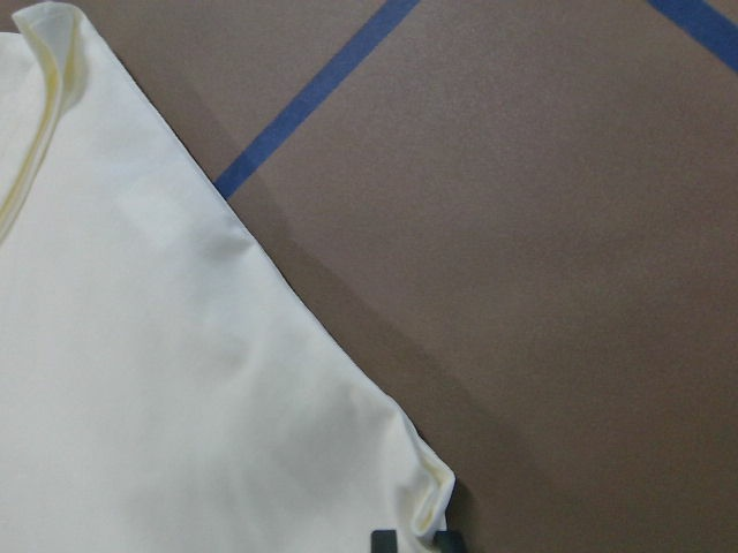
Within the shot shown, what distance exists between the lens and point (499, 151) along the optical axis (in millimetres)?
177

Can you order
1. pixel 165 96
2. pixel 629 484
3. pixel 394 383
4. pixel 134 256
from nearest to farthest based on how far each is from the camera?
pixel 629 484 < pixel 394 383 < pixel 134 256 < pixel 165 96

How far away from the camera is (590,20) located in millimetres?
171

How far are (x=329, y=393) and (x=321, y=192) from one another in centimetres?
7.3

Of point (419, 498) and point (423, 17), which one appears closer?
point (419, 498)

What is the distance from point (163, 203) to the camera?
20.3 cm

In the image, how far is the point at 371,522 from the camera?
0.172 m

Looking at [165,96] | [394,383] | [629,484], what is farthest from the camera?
[165,96]

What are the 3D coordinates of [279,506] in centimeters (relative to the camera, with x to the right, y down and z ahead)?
(-3.1, 8.0, 18.3)

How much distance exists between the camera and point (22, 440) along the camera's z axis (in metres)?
0.226

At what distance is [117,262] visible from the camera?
0.681 ft

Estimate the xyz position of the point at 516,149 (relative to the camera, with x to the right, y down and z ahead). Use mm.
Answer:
(48, -41, 175)

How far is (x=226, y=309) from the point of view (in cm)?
19.3

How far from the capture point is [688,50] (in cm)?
16.0

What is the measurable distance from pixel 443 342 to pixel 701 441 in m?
0.078

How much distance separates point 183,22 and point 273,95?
61 mm

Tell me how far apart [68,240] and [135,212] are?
1.49 inches

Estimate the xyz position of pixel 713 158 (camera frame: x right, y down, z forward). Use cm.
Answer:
(10.0, -3.4, 15.5)

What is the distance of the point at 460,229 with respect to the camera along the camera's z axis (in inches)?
7.02

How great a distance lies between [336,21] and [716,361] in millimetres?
173

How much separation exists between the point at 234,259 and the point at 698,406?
0.504 ft
